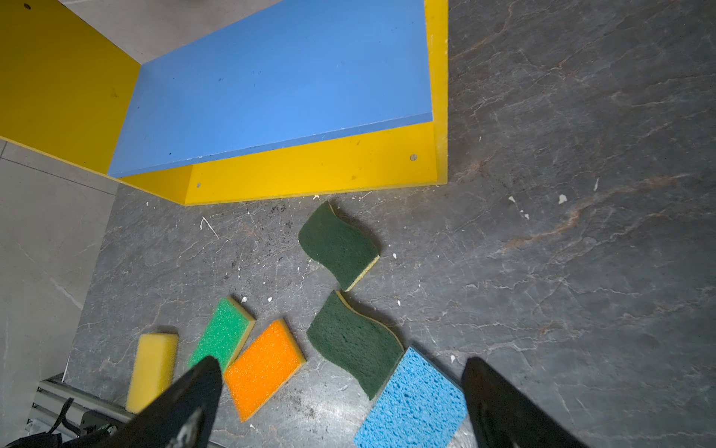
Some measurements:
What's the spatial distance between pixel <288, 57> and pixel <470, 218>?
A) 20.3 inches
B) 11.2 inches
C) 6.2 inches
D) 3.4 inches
B) 11.2 inches
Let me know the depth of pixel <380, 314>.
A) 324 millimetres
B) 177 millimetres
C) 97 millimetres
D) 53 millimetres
A) 324 millimetres
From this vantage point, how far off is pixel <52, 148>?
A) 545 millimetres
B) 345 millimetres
B) 345 millimetres
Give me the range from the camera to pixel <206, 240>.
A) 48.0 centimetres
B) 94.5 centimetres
A) 48.0 centimetres
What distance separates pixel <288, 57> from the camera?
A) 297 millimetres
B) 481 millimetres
A) 297 millimetres
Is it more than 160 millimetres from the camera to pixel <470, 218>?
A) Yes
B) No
A) Yes
